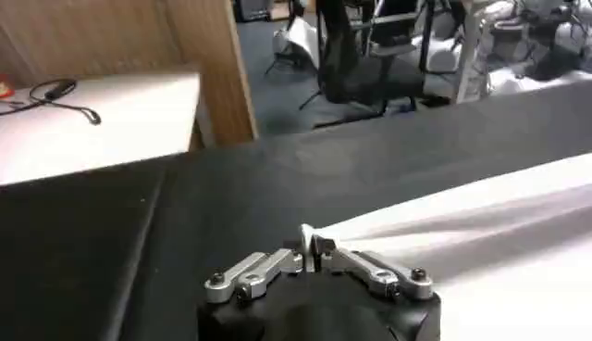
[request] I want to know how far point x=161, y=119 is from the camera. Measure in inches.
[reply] 27.3 inches from the camera.
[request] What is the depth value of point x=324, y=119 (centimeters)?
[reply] Looks like 233.8 centimeters.
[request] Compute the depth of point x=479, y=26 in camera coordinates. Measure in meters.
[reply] About 1.598 meters.
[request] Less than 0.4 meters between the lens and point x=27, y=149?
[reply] nope
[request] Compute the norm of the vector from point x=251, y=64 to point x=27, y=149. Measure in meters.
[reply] About 3.261 meters.
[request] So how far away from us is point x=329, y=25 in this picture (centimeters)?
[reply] It's roughly 156.9 centimeters from the lens.
